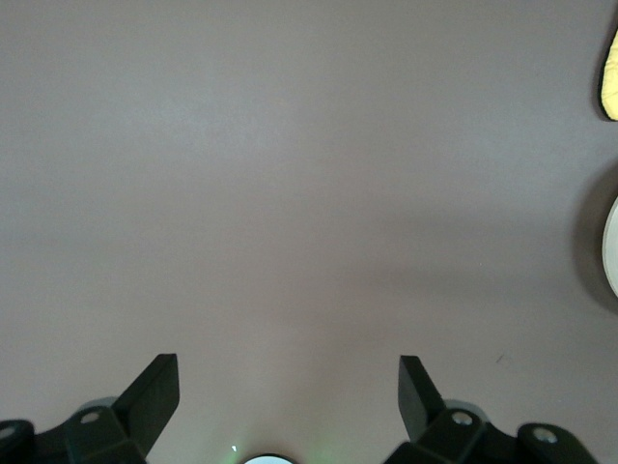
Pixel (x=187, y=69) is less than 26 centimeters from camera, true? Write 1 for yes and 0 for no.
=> 0
